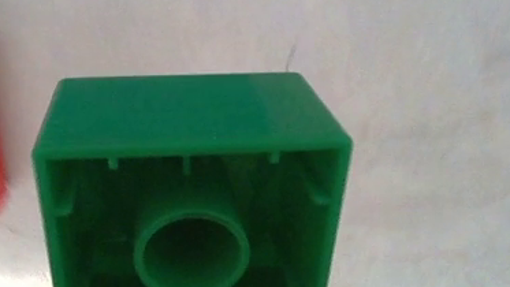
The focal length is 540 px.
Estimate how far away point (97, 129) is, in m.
0.060
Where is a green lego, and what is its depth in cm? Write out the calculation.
Position in the image: (190, 190)
Edge pixels: (51, 267), (328, 267)
Apparent size = 328 - 51 = 277 px
Actual size ~ 3.2 cm
Distance = focal length * actual size / apparent size = 540 * 3.2 / 277 = 6.2 cm
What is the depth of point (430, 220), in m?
0.236
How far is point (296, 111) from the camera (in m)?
0.064
